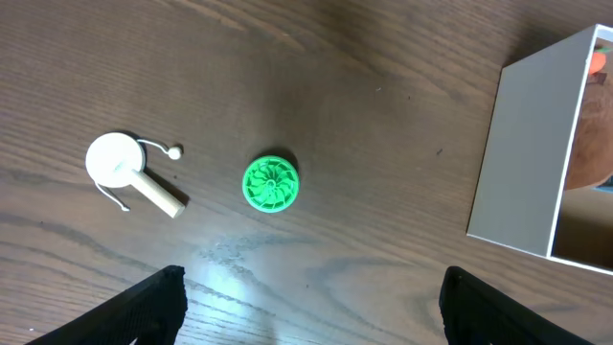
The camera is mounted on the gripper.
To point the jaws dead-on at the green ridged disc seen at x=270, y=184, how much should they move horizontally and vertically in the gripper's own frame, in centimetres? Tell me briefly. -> You'd move 3.4 cm to the left and 6.2 cm down.
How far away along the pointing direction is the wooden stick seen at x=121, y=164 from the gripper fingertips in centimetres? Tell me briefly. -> Approx. 18.9 cm.
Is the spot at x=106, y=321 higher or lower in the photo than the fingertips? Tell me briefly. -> In the photo, the spot at x=106, y=321 appears lower than the fingertips.
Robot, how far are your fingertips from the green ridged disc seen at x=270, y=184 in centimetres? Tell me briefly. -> About 19.4 cm straight-line.
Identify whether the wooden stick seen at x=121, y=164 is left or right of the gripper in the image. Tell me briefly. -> Left, judging by the image.
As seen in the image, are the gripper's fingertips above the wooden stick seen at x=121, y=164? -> No.
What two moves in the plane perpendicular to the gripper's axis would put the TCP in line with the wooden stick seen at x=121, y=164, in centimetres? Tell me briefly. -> Move 17.3 cm to the left and 4.6 cm down.
